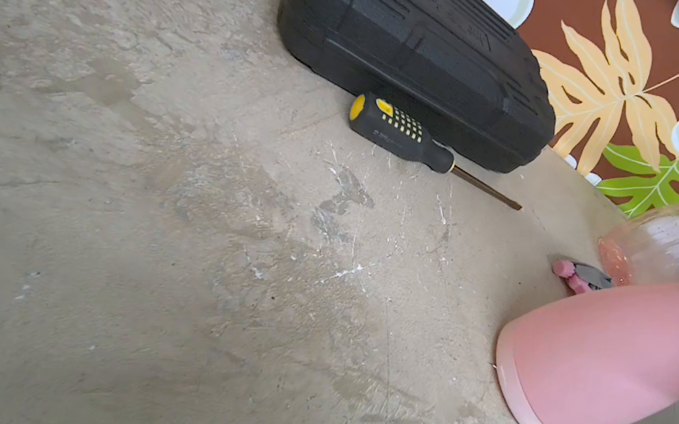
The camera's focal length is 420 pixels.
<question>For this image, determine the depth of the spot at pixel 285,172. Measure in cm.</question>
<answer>26.5 centimeters</answer>
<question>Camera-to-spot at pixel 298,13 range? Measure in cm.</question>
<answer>29.0 centimeters</answer>
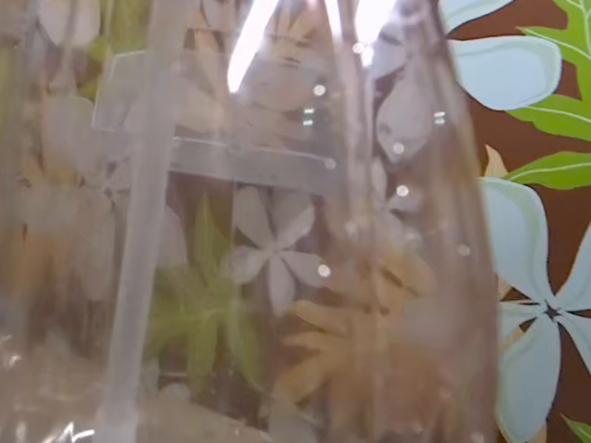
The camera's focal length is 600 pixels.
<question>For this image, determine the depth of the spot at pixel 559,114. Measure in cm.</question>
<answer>64.6 centimeters</answer>
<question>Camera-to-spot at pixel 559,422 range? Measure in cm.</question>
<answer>72.1 centimeters</answer>
